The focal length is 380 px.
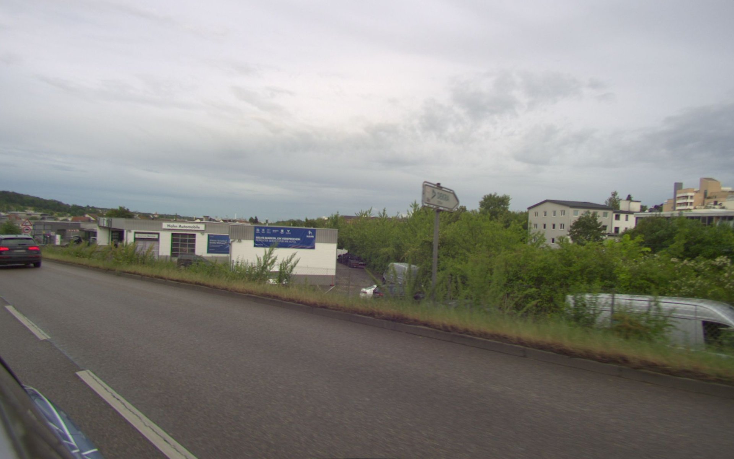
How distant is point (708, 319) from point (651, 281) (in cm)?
563

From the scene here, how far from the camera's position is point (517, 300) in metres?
20.3

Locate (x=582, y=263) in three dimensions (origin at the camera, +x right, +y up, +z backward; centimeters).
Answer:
(979, -153, -1692)

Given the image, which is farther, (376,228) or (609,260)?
(376,228)

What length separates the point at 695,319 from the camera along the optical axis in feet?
31.2

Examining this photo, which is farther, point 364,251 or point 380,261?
point 364,251

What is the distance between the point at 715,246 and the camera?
44.9 meters

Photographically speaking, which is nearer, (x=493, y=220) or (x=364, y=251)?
(x=493, y=220)

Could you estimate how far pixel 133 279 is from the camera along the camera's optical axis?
1373 cm

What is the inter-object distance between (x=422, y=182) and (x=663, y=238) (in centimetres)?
5677

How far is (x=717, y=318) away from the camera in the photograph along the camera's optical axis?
921cm

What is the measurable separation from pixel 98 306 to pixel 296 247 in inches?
1165

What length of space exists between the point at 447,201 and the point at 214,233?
5018 centimetres

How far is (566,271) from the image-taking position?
17.0m

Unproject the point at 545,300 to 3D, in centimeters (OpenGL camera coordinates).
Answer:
(901, -344, -1864)

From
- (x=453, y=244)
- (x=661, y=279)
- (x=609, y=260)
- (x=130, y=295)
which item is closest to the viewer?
(x=130, y=295)

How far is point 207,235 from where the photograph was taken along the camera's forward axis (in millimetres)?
52353

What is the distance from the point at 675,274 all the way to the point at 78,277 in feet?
77.8

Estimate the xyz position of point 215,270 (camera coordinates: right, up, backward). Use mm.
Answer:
(-4840, -1365, -12687)

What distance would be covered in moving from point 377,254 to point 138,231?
32029mm

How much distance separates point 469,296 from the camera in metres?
25.0

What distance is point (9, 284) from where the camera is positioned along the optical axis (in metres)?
12.6

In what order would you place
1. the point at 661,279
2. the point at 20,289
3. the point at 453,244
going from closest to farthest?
the point at 20,289
the point at 661,279
the point at 453,244
